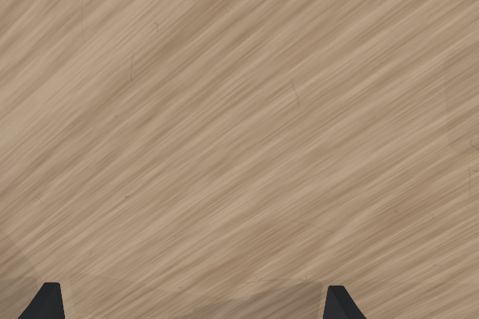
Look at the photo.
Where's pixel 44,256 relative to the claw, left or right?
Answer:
Left
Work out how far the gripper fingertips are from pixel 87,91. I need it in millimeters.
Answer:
80 millimeters
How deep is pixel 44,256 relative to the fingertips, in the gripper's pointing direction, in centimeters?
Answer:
0.8 centimeters
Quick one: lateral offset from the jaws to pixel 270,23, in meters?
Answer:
0.022 meters to the right
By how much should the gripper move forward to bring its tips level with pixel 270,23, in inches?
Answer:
0.2 inches
